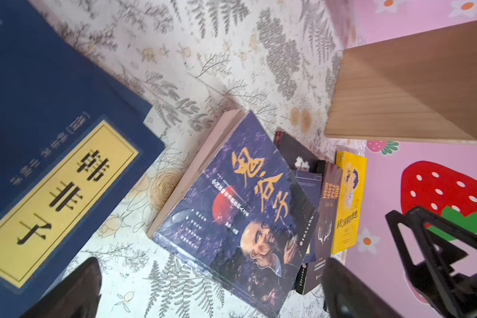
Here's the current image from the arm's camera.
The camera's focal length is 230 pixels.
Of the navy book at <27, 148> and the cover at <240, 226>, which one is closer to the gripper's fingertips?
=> the navy book
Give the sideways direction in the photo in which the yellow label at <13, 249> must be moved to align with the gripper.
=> right
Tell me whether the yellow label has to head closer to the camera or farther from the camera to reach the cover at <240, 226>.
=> farther
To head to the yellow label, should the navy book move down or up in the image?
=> down
